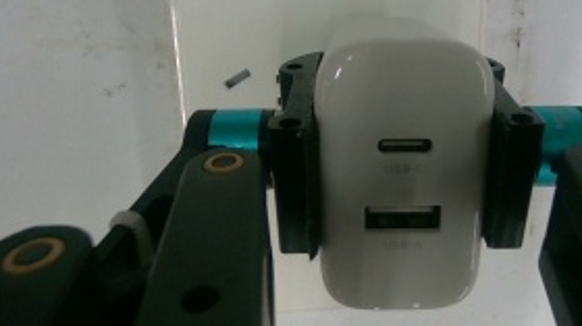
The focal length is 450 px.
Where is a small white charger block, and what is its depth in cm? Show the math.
Location: (404, 84)
Opposite edges: (321, 164), (485, 164)
Span in the image = 485 - 321 = 164 px
True span ≈ 3.1 cm
Depth = focal length · true span / span in the image = 450 · 3.1 / 164 = 8.5 cm
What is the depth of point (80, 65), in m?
0.147
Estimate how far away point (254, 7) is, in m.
0.121
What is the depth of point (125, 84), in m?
0.150
